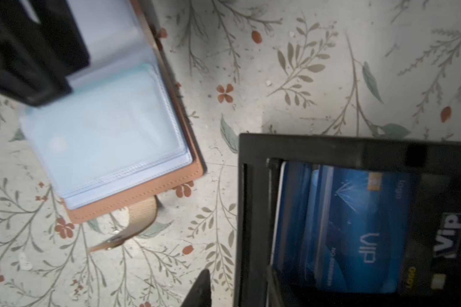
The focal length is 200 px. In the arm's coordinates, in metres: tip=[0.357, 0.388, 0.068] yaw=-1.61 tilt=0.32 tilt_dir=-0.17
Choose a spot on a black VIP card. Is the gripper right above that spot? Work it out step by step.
Black VIP card: at (451, 240)
Spot straight below the gripper: (242, 261)
Offset right in the picture ≈ 0.140 m
Offset up in the picture ≈ 0.001 m
Picture right, in the arm's axes = (cos(yaw), sin(yaw)) = (cos(-1.61), sin(-1.61)) = (-0.039, -0.999)
Picture up, in the arm's axes = (-sin(yaw), cos(yaw)) = (0.999, -0.039)
Move = offset right * picture right + offset up * picture up = 0.140 * (-0.039, -0.999) + 0.001 * (0.999, -0.039) = (-0.004, -0.140) m
Goal = tip + move = (0.357, 0.388) + (-0.004, -0.140) = (0.353, 0.248) m
Length of the move = sqrt((-0.004)^2 + (-0.140)^2) = 0.140 m
Lined up (within 0.02 m)? 0.140 >= 0.02, so no
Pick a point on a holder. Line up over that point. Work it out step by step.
Holder: at (106, 128)
Spot straight below the gripper: (242, 261)
Offset right in the picture ≈ -0.088 m
Offset up in the picture ≈ 0.069 m
Picture right, in the arm's axes = (cos(yaw), sin(yaw)) = (cos(-1.61), sin(-1.61)) = (-0.039, -0.999)
Picture up, in the arm's axes = (-sin(yaw), cos(yaw)) = (0.999, -0.039)
Move = offset right * picture right + offset up * picture up = -0.088 * (-0.039, -0.999) + 0.069 * (0.999, -0.039) = (0.072, 0.085) m
Goal = tip + move = (0.357, 0.388) + (0.072, 0.085) = (0.429, 0.473) m
Length of the move = sqrt(0.072^2 + 0.085^2) = 0.111 m
Lined up already (within 0.02 m)? 0.111 >= 0.02, so no
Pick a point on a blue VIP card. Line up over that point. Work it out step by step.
Blue VIP card: at (350, 228)
Spot straight below the gripper: (242, 261)
Offset right in the picture ≈ 0.072 m
Offset up in the picture ≈ 0.010 m
Picture right, in the arm's axes = (cos(yaw), sin(yaw)) = (cos(-1.61), sin(-1.61)) = (-0.039, -0.999)
Picture up, in the arm's axes = (-sin(yaw), cos(yaw)) = (0.999, -0.039)
Move = offset right * picture right + offset up * picture up = 0.072 * (-0.039, -0.999) + 0.010 * (0.999, -0.039) = (0.007, -0.072) m
Goal = tip + move = (0.357, 0.388) + (0.007, -0.072) = (0.364, 0.316) m
Length of the move = sqrt(0.007^2 + (-0.072)^2) = 0.072 m
Lined up already (within 0.02 m)? 0.072 >= 0.02, so no
